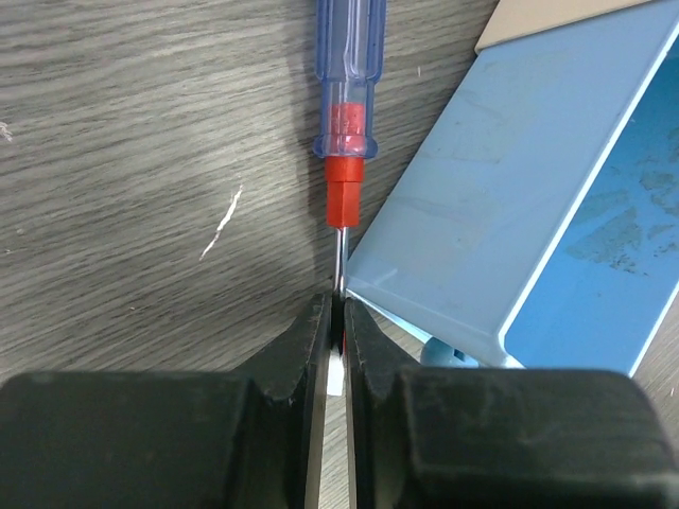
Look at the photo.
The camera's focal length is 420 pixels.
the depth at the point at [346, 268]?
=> 139 mm
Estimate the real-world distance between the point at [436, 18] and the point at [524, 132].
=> 64 mm
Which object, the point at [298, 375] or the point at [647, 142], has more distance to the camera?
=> the point at [647, 142]
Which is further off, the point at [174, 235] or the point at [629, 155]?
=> the point at [629, 155]
